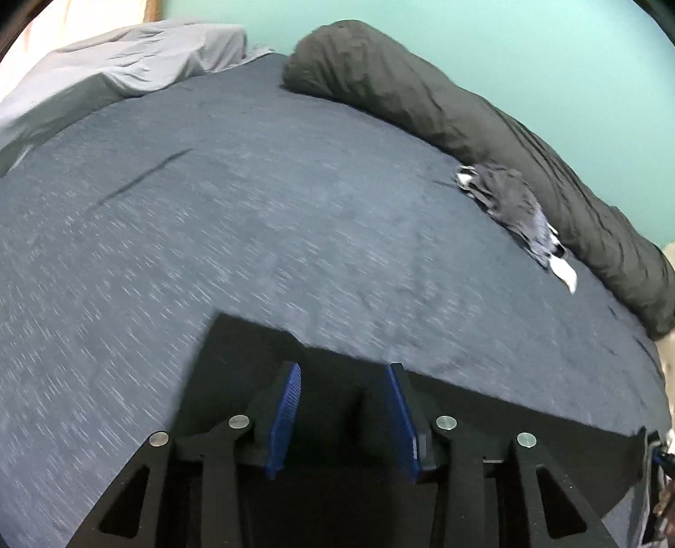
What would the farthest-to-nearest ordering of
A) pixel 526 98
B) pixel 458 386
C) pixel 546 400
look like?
pixel 526 98, pixel 546 400, pixel 458 386

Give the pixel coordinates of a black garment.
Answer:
(579, 456)

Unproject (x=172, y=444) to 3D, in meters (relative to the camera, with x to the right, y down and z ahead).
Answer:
(-0.047, 0.047, 0.057)

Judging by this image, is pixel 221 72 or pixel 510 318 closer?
pixel 510 318

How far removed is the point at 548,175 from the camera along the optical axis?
0.590m

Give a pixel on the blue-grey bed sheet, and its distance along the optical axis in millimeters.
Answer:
(250, 213), 300 millimeters

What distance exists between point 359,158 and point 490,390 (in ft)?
1.357

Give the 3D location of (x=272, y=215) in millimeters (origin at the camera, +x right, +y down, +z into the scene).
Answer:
(-75, -68, 310)

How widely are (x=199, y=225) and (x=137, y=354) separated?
0.488 feet

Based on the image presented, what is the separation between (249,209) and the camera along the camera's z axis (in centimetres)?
30.4

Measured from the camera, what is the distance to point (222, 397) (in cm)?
13.4

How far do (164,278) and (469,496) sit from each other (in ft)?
0.842

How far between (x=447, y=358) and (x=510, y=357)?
0.111 metres

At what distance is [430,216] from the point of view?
0.419 meters

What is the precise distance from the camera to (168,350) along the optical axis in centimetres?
17.9

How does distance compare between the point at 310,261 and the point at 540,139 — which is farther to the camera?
the point at 540,139

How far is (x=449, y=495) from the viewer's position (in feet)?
0.143

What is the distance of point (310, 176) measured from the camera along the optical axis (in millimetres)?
384

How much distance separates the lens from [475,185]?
1.709 feet

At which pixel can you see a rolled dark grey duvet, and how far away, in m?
(452,114), 0.563 m
